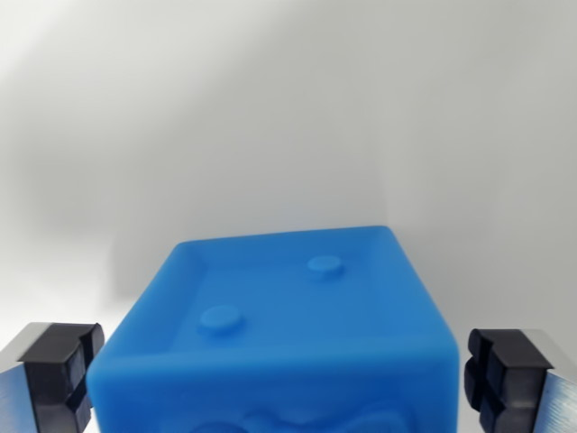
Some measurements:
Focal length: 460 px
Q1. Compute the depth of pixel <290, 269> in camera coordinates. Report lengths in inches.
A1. about 3.8 in

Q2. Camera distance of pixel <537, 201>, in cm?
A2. about 11.1 cm

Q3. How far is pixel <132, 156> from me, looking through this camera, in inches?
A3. about 4.2 in

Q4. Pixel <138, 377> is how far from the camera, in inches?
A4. about 2.7 in

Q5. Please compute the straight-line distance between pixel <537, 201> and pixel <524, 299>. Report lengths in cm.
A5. about 2.6 cm

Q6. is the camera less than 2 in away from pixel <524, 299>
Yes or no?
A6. no

